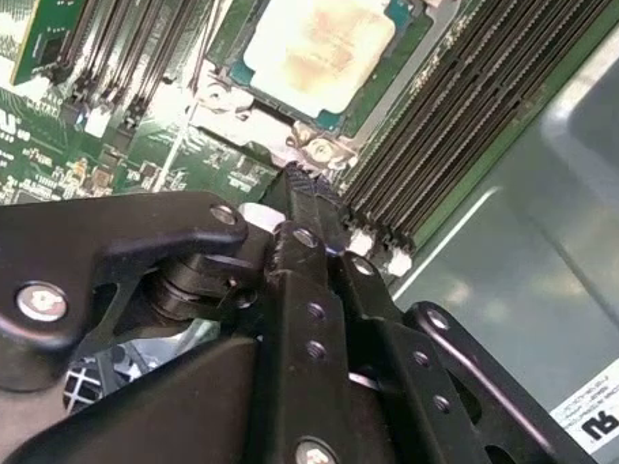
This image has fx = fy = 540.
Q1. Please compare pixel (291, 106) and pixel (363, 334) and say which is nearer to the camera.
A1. pixel (363, 334)

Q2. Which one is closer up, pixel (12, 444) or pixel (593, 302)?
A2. pixel (12, 444)

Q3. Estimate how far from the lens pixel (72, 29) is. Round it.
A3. roughly 7 inches

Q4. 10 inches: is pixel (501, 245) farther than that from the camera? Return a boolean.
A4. false

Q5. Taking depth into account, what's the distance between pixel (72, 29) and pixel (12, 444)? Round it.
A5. roughly 6 inches

